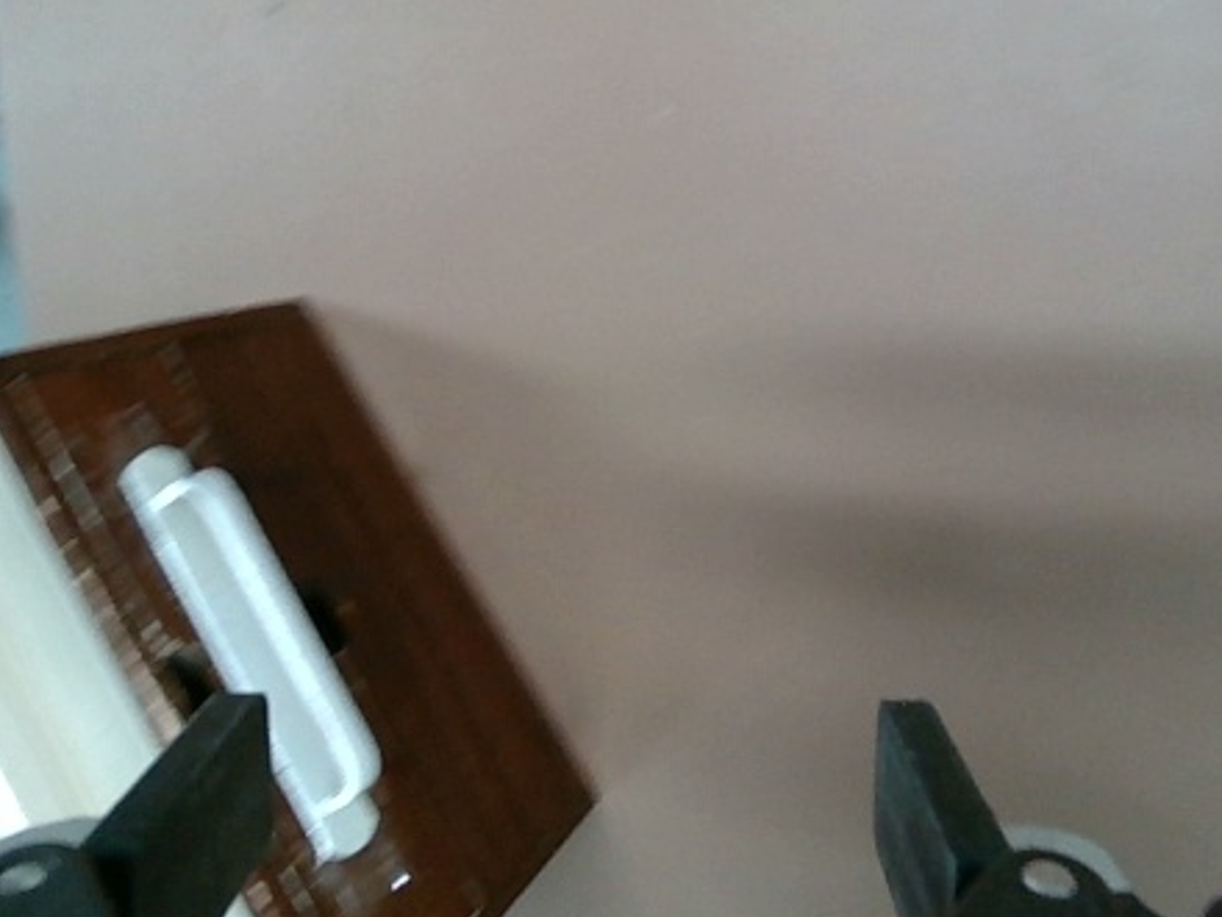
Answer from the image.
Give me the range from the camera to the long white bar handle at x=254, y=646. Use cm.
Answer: 48.2
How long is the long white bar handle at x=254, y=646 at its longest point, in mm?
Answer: 205
